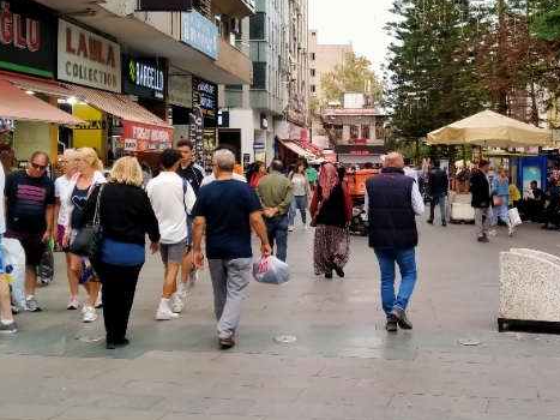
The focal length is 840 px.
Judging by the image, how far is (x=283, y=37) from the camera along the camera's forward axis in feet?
192

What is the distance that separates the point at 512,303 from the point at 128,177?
3.74m

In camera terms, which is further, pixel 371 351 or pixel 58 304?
pixel 58 304

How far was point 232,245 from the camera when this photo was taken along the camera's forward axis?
7334 millimetres

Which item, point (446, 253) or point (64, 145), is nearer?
point (446, 253)

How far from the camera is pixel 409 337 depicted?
305 inches

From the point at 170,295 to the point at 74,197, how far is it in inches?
56.7

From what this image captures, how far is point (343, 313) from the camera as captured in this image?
9089 mm

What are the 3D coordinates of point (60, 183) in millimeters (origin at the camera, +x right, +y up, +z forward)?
(-2526, 311, 9719)

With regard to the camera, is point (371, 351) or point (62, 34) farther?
point (62, 34)

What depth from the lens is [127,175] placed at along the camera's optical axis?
7.40m

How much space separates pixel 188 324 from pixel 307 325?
3.96ft

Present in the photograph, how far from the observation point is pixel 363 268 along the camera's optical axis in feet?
43.5

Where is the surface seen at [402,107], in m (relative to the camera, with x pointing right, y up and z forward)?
(6.81, 5.71, 46.62)

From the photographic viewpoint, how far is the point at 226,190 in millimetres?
7390

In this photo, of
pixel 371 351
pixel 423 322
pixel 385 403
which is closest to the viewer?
pixel 385 403

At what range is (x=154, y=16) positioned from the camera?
1866 centimetres

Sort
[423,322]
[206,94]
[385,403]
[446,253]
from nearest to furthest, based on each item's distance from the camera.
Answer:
1. [385,403]
2. [423,322]
3. [446,253]
4. [206,94]

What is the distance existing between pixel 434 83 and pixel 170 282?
3637cm

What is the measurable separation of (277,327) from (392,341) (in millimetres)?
1290

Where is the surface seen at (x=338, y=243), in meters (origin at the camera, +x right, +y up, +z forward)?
(0.85, -0.48, 12.10)

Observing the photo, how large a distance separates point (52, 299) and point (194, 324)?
7.80 feet

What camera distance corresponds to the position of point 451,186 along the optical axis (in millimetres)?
38563
